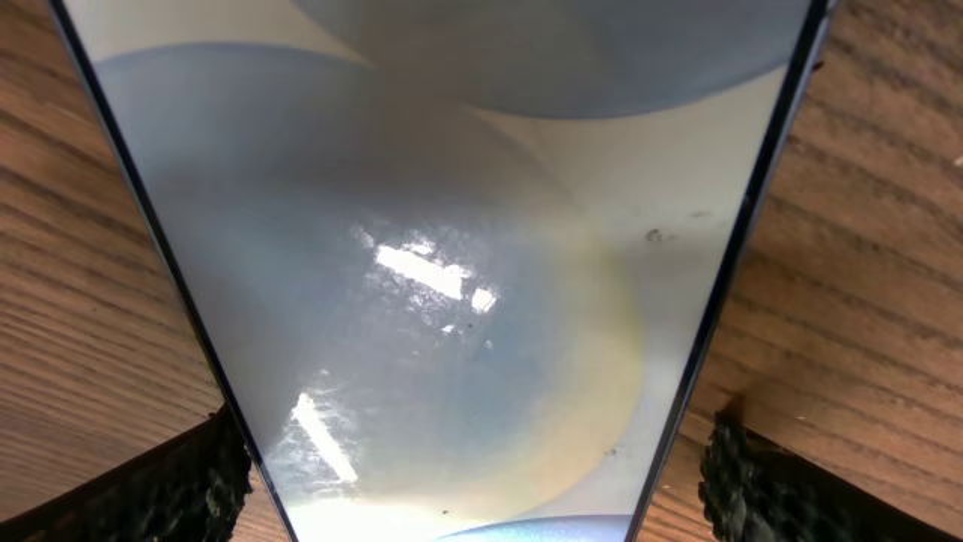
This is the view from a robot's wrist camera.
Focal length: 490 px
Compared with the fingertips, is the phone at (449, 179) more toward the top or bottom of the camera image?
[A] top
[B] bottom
A
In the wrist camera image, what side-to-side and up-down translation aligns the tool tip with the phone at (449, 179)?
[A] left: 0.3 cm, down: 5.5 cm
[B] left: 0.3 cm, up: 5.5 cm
B
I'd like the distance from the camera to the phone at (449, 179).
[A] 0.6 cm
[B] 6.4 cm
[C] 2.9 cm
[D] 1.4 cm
B
